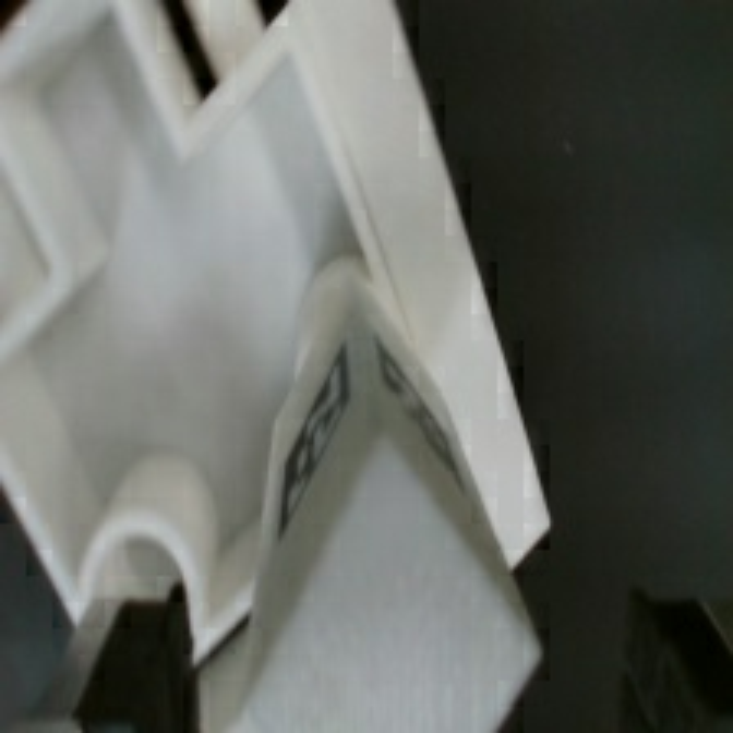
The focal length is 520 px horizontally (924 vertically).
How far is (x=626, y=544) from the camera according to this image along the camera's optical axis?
0.624 feet

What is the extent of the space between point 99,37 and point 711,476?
0.715 ft

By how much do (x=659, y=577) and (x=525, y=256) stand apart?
0.296ft

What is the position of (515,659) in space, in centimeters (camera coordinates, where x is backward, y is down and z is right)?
(-7.6, 2.5, 2.1)

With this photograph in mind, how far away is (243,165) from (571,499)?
12.8 centimetres

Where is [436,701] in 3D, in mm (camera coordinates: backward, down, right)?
(-76, 28, 9)

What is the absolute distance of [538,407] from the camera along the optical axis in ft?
0.582

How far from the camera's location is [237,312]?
15.9cm

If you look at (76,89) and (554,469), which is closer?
(76,89)

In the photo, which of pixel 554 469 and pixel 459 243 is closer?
pixel 459 243

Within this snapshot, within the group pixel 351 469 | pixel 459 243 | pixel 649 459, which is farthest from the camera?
pixel 649 459

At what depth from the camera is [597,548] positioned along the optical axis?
0.619ft

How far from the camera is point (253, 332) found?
16.0 cm

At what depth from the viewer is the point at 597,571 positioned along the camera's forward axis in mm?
190

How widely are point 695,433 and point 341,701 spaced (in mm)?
165

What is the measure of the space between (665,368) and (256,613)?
15.5 centimetres

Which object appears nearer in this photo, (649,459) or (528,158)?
(528,158)

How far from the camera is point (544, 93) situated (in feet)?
0.530

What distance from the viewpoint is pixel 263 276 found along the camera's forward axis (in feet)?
0.518

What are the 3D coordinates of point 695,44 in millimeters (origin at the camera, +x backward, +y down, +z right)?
(-165, -57, 103)

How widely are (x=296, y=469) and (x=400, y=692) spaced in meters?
0.035

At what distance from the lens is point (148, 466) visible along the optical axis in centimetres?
15.9

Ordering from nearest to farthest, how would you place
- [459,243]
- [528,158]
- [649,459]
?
1. [459,243]
2. [528,158]
3. [649,459]
